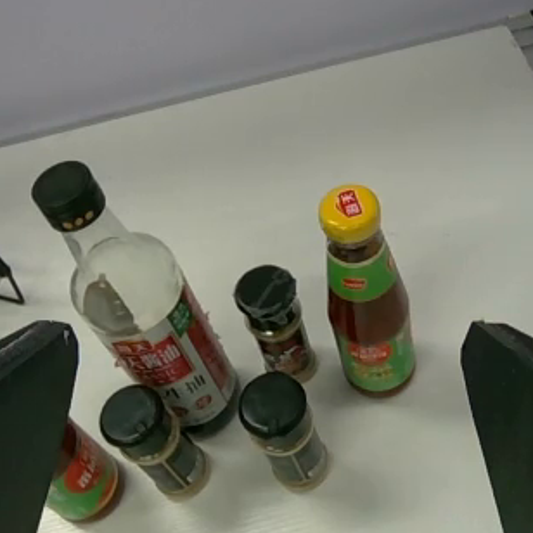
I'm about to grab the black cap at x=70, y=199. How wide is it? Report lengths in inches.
1.1
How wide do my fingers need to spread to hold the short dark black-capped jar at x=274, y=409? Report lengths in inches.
1.3
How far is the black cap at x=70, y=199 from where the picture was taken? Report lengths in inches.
12.9
